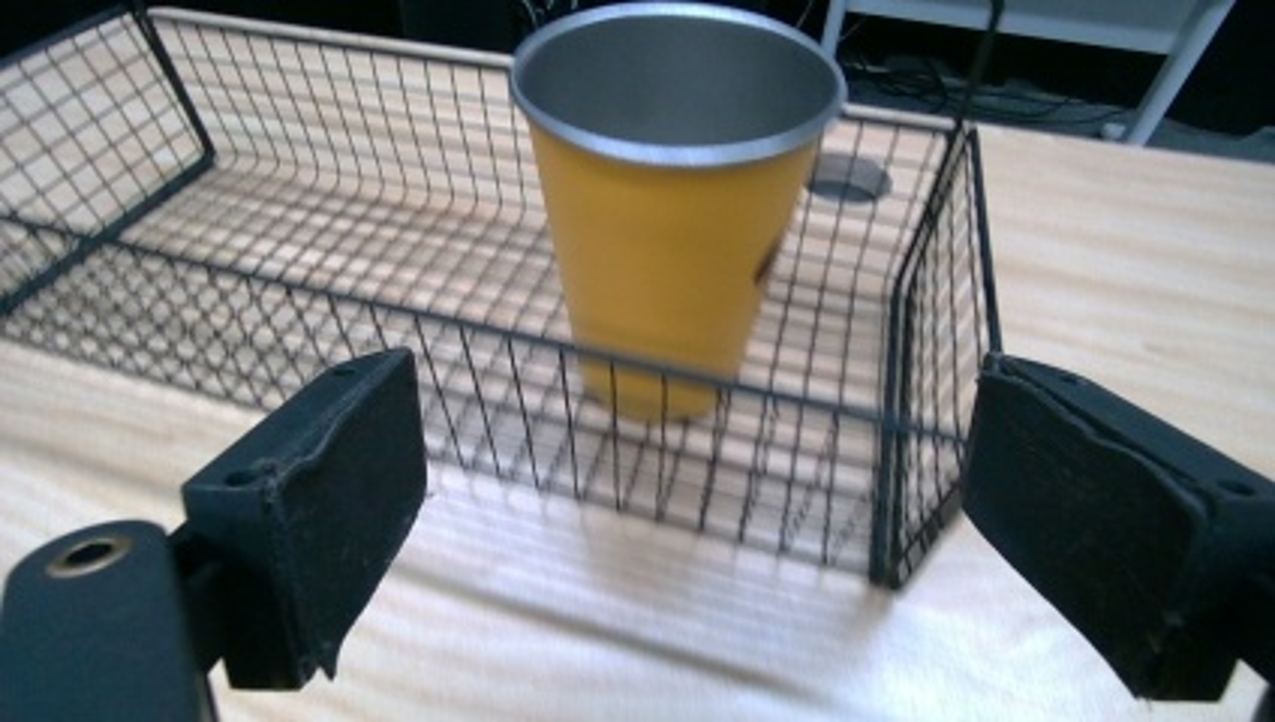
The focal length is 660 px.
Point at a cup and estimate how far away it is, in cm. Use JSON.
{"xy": [678, 97], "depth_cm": 21.4}
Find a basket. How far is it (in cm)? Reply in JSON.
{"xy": [272, 212], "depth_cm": 32.2}
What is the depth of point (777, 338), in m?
0.262
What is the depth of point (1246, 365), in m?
0.254
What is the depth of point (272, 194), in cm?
33.3
